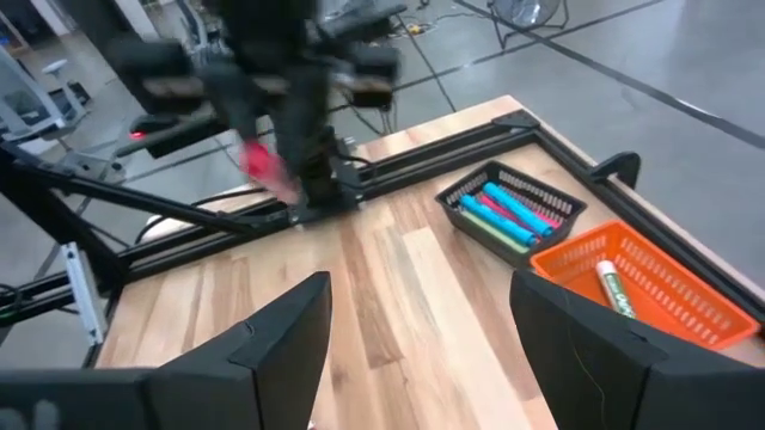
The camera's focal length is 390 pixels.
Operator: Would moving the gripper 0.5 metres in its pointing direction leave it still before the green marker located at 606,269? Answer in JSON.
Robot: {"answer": false}
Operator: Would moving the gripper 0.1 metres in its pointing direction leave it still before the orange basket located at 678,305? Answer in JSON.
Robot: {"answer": true}
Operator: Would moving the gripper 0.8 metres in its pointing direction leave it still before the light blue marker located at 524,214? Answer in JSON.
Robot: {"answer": false}
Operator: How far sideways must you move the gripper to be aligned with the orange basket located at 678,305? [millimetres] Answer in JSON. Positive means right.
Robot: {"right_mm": 274}
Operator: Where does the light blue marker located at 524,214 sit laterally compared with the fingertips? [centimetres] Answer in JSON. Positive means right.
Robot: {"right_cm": 16.7}
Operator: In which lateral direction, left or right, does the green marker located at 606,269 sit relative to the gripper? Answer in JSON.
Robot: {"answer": "right"}
